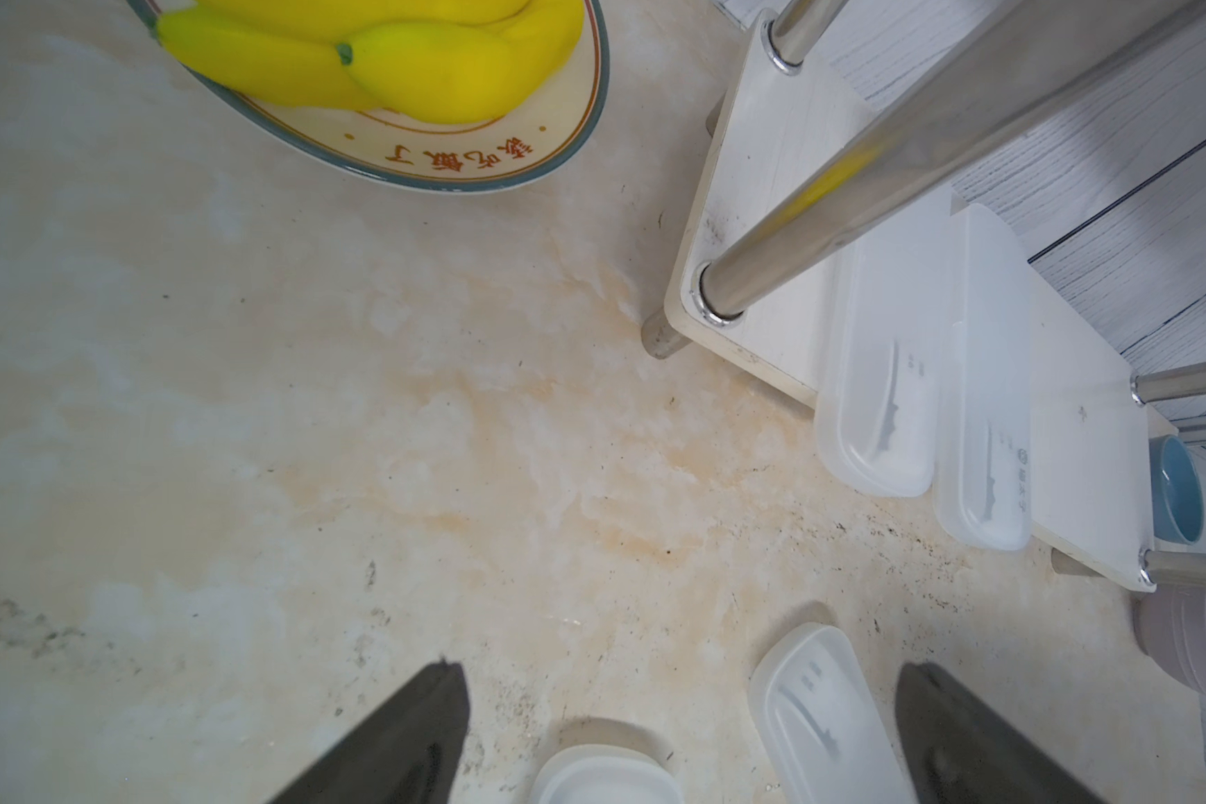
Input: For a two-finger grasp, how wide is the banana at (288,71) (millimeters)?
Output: 23
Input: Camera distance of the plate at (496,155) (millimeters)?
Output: 230
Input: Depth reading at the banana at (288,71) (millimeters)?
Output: 165
